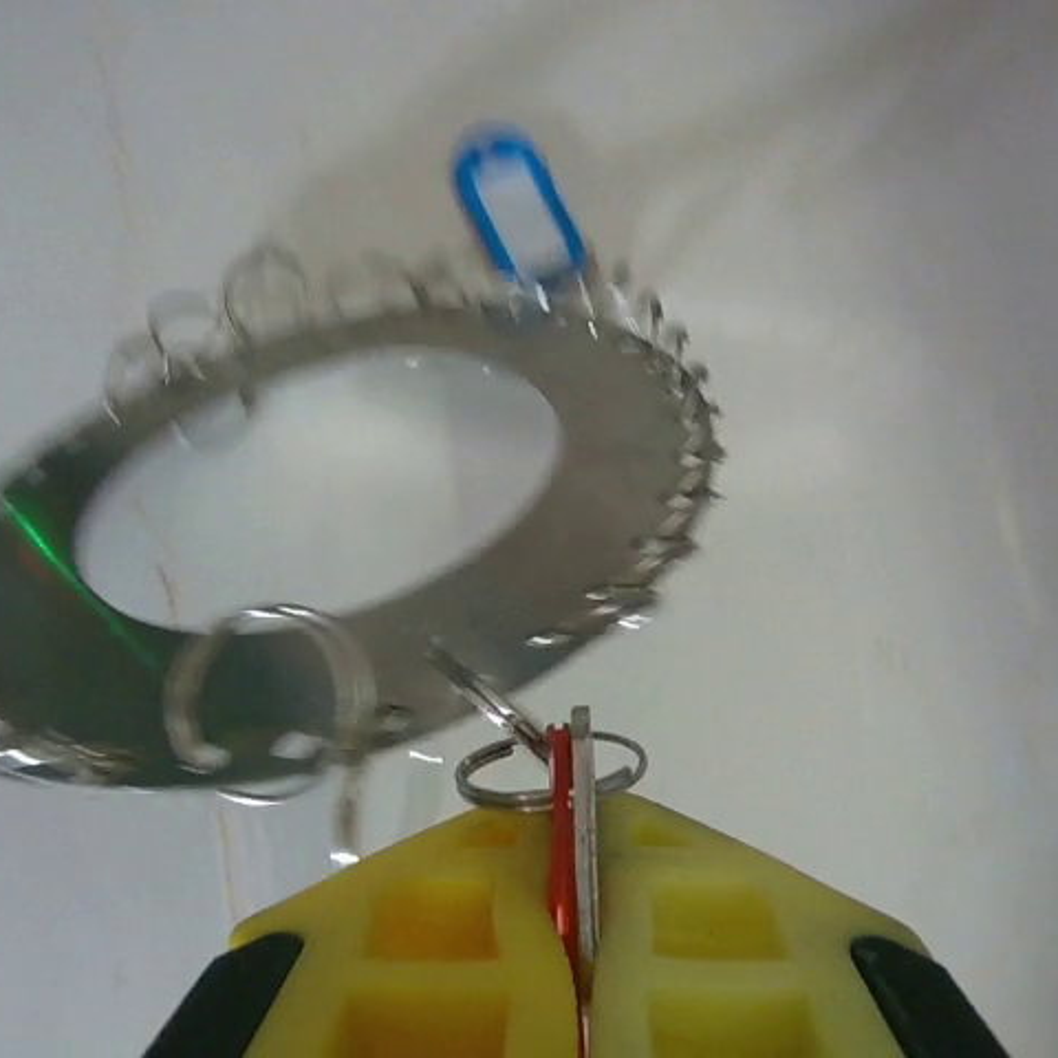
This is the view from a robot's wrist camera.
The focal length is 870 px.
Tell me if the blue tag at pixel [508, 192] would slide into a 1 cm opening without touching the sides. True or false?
false

